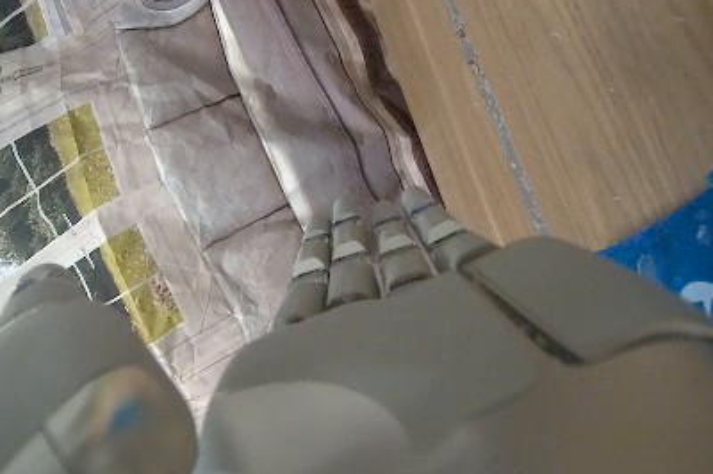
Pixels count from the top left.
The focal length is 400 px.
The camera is 126 millimetres above the table.
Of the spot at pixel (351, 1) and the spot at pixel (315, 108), the spot at pixel (351, 1) is lower.
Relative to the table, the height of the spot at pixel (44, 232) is 552 millimetres.
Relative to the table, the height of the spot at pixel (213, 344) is 370 millimetres.
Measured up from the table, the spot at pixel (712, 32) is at 0 millimetres.
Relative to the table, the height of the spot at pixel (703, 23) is 0 millimetres.
